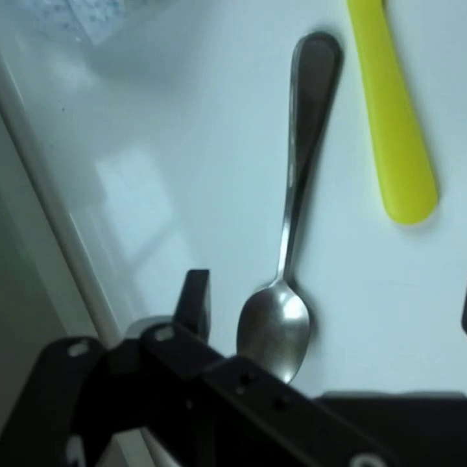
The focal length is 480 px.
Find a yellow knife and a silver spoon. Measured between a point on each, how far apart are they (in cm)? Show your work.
Yellow knife: at (394, 130), depth ≈ 19.5 cm
Silver spoon: at (291, 211), depth ≈ 21.3 cm
Gap in the image plane ≈ 5.2 cm
Depth gap = 21.3 − 19.5 = 1.8 cm
Total distance = √(gap in the image plane² + depth gap²) = √(5.2² + 1.8²) = 5.5 cm
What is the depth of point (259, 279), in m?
0.23
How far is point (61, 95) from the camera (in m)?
0.22
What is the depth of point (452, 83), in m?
0.19
